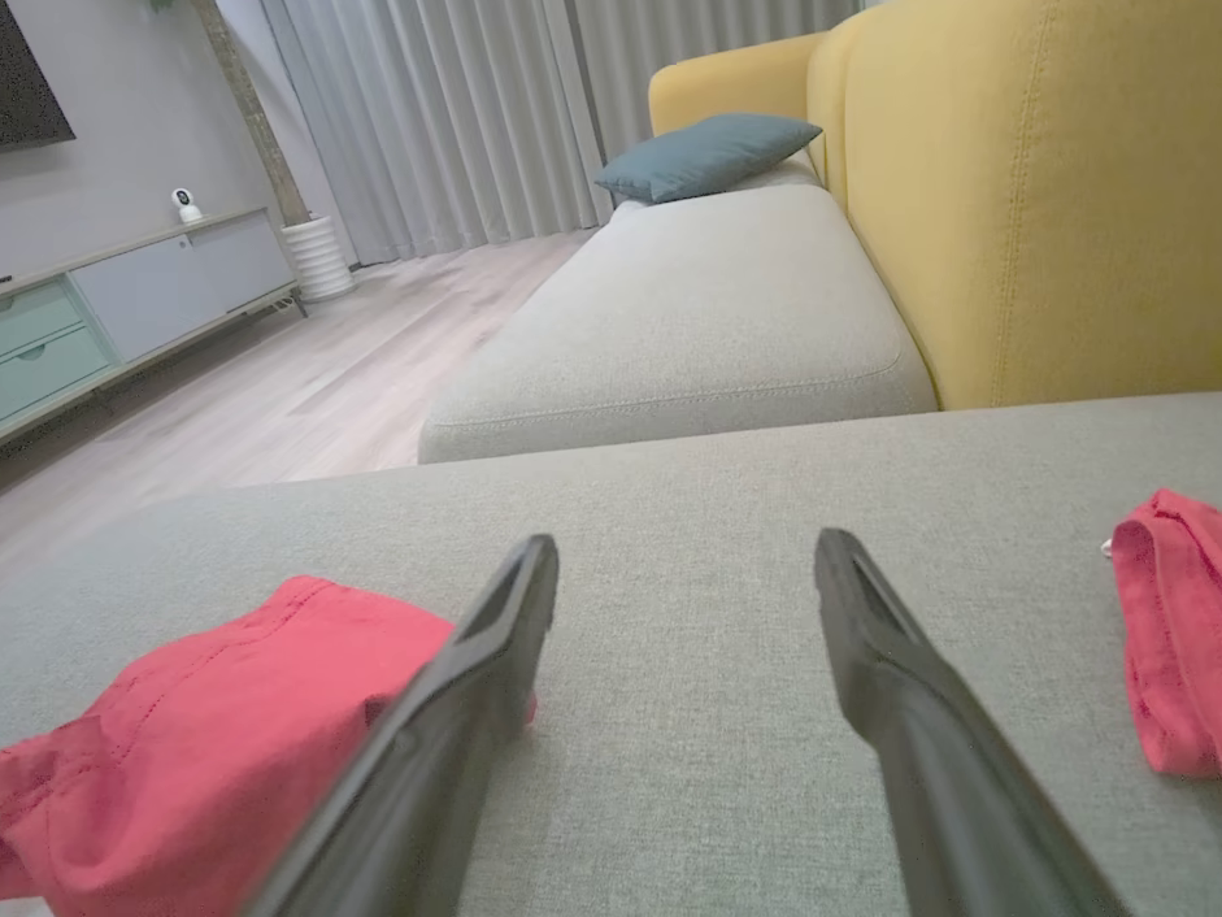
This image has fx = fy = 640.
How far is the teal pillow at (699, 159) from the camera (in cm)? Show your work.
True span ≈ 52.8 cm
Endpoints: (611, 191), (804, 122)
Apparent span = √((804 − 611)² + (191 − 122)²) = 205 px
Depth = focal length × true span ÷ apparent span = 640 × 52.8 ÷ 205 = 164.8 cm
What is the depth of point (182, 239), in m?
2.335
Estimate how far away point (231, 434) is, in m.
1.787
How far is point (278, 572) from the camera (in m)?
0.396
